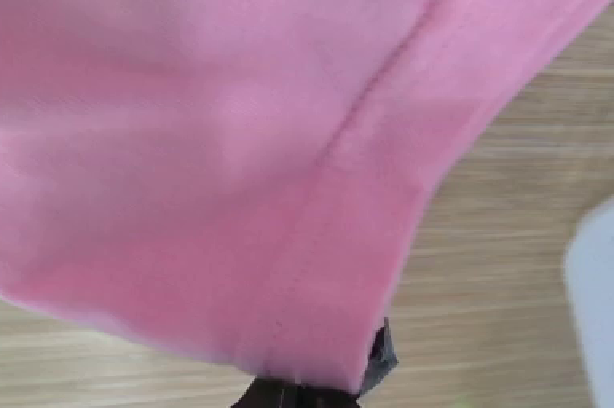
How far do the arm's fingertips sit from the cloth located at x=196, y=117?
[a] 5.1 inches [b] 10.5 inches [c] 2.4 inches
Answer: c
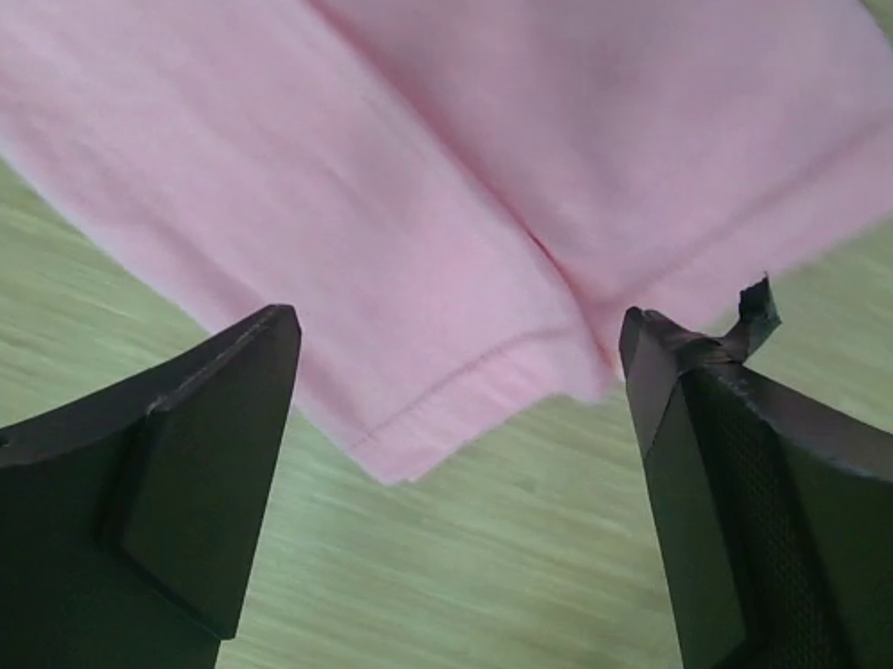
How far do the arm's fingertips sit from the shirt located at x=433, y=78?
[a] 1.5 inches [b] 3.2 inches
Answer: b
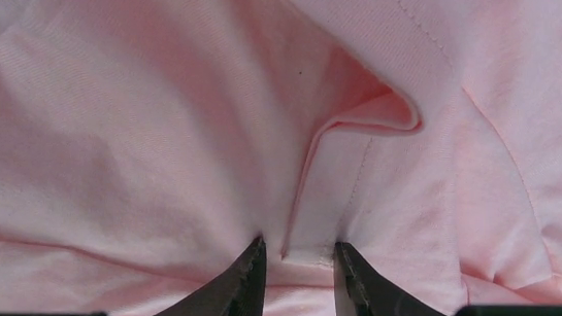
How far do the arm's fingertips sit from the pink t-shirt located at x=135, y=107?
[a] 2.9 inches [b] 0.7 inches [c] 1.4 inches [d] 6.2 inches
Answer: a
